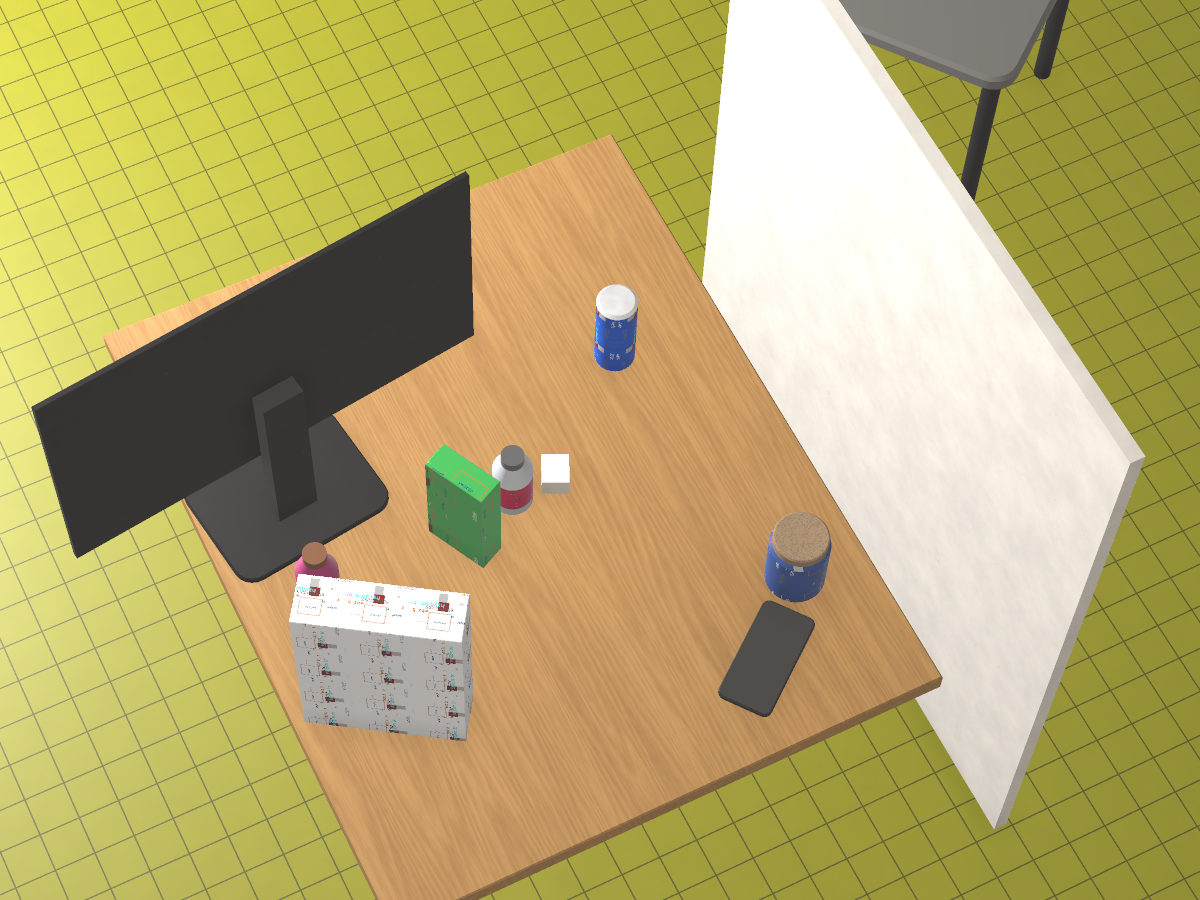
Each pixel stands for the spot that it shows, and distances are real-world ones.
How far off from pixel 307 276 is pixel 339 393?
28.4 cm

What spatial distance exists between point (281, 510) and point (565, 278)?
0.51 metres

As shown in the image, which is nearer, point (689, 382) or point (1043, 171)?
point (689, 382)

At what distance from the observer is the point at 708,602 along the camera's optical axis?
3625 mm

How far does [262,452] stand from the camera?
3535mm

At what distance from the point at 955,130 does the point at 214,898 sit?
175.0 cm

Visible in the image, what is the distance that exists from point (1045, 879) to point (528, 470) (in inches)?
42.40

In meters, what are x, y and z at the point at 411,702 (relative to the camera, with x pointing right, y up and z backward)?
(-0.222, -0.297, -3.445)

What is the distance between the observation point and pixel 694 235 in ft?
15.37

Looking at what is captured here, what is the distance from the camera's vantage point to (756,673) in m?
3.57

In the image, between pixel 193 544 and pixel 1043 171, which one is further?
pixel 1043 171

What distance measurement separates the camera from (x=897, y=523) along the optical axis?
4062 millimetres

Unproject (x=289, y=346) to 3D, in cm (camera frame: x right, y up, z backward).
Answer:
(-36.0, 12.0, -339.3)

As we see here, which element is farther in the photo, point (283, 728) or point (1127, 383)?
point (1127, 383)

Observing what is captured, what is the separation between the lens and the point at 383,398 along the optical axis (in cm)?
375.8

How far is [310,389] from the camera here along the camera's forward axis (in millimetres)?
3501

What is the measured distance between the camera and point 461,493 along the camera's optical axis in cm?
350.9
